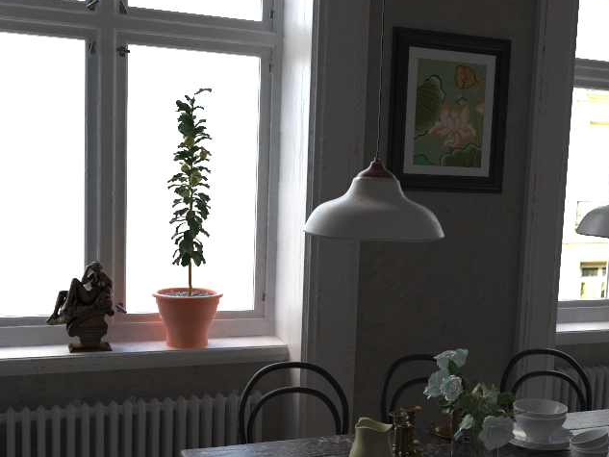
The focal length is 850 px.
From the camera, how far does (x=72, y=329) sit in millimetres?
3186

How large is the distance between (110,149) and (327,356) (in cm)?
113

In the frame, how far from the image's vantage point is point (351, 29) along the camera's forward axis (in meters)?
3.17

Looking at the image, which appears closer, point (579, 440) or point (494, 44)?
point (579, 440)

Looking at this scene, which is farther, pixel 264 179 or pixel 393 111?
pixel 264 179

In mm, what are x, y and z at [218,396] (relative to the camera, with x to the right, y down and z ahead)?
(-327, 648, 3308)

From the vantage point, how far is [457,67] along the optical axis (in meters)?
3.34

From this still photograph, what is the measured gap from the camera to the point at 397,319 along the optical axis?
11.0 feet

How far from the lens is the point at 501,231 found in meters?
3.48

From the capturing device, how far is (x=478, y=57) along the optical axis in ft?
11.0

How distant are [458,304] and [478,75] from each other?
36.5 inches

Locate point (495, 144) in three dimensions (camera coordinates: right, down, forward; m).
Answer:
(0.78, -0.34, 3.42)

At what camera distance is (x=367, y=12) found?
317 cm

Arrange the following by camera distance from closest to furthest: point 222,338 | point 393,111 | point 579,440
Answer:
point 579,440
point 393,111
point 222,338

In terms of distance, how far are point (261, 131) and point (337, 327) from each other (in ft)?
2.87

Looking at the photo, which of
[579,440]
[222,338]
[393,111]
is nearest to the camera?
[579,440]

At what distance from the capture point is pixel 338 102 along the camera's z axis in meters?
3.18

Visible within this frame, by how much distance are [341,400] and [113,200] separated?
116 centimetres

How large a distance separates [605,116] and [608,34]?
803mm

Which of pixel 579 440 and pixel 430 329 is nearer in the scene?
pixel 579 440

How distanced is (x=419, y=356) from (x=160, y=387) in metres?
1.00

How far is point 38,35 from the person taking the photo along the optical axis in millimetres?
3250

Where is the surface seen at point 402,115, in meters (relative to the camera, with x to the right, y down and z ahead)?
(0.38, -0.43, 3.28)
